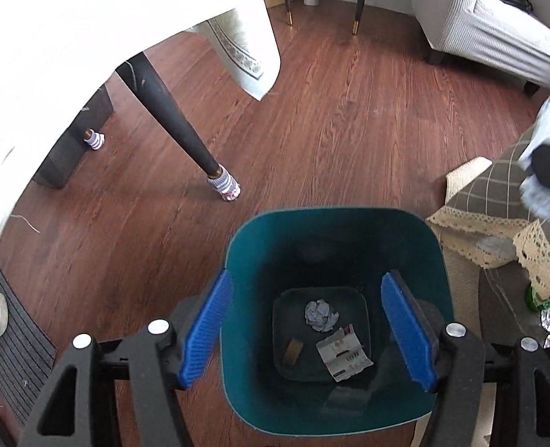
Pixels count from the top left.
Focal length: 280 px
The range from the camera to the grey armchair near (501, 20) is 49.4 cm.
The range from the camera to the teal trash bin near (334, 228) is 31.3 cm.
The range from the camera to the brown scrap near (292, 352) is 46.4 cm.
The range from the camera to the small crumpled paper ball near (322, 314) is 46.4 cm.
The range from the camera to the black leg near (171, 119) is 38.1 cm.
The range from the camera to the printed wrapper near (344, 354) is 44.0 cm.
